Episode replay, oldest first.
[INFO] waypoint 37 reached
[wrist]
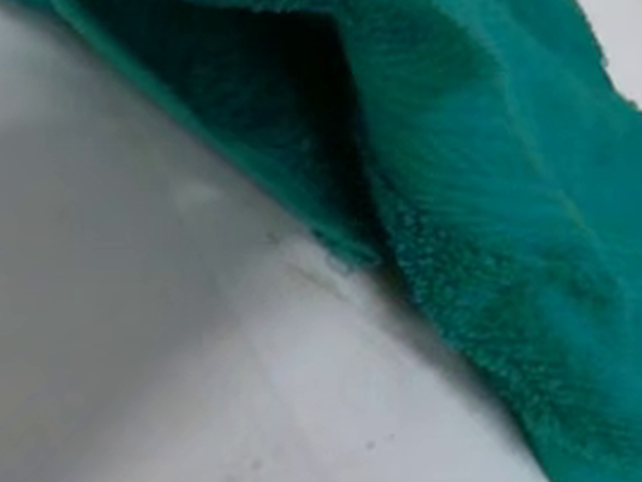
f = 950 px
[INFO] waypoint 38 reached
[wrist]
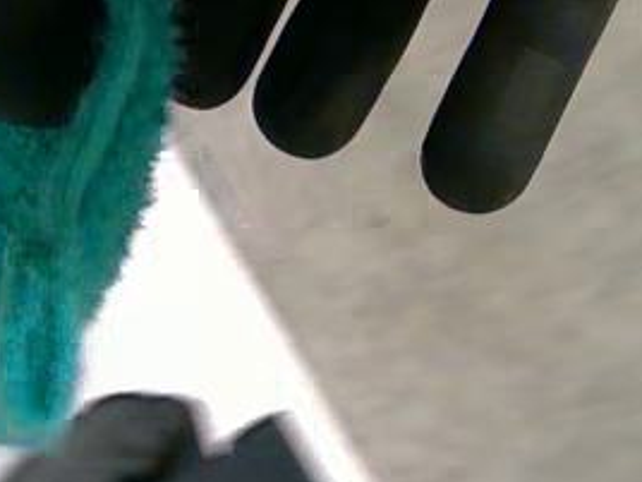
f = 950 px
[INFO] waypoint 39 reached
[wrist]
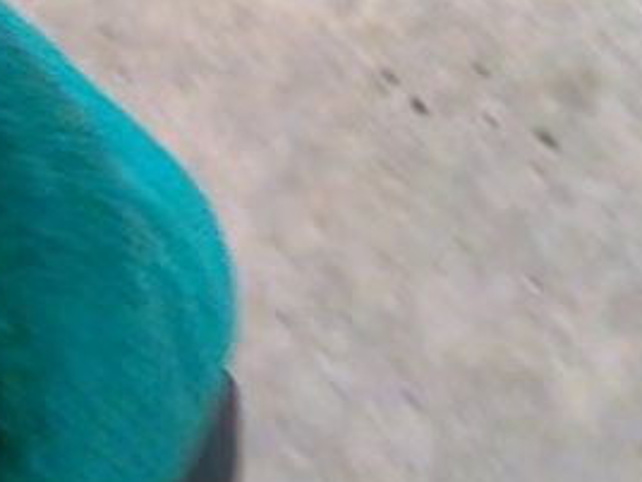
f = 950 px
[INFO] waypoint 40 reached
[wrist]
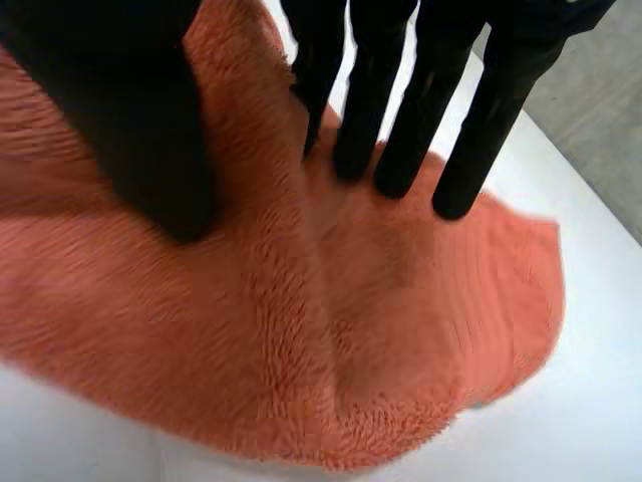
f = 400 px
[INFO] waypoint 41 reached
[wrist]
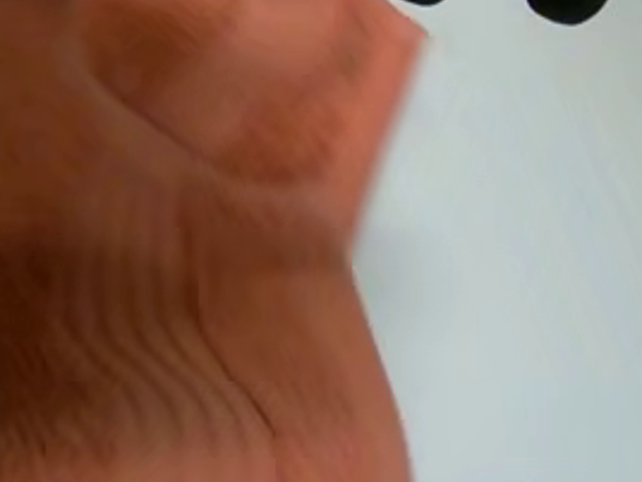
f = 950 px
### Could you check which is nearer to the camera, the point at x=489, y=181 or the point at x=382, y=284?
point at x=382, y=284

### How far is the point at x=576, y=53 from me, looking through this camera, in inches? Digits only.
18.0

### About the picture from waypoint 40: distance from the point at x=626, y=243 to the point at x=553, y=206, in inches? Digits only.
5.3

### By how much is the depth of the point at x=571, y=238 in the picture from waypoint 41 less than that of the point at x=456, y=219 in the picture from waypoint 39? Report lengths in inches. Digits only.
7.2

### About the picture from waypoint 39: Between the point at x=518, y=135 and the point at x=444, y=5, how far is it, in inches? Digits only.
3.3

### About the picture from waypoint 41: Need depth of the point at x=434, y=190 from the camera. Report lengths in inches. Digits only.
12.4

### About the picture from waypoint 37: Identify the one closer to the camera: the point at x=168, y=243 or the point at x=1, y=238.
point at x=1, y=238

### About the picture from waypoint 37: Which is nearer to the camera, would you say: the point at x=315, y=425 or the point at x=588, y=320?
point at x=315, y=425

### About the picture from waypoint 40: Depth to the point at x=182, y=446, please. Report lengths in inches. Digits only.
4.3

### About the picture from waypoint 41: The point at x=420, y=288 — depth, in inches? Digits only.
11.3

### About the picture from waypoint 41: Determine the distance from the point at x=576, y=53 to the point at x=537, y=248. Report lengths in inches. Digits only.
5.9

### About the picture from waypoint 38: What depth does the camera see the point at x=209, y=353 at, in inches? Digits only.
23.2

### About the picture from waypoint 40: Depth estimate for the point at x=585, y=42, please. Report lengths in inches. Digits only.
19.9

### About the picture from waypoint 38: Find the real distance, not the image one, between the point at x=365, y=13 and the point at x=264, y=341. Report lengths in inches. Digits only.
21.8

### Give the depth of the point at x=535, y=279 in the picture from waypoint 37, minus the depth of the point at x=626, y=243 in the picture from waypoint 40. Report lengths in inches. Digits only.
-8.3

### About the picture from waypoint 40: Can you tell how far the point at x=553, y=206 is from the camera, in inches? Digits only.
14.8

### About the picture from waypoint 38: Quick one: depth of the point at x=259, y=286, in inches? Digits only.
27.9

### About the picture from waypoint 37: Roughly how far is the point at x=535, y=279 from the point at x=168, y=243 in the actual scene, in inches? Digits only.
3.3

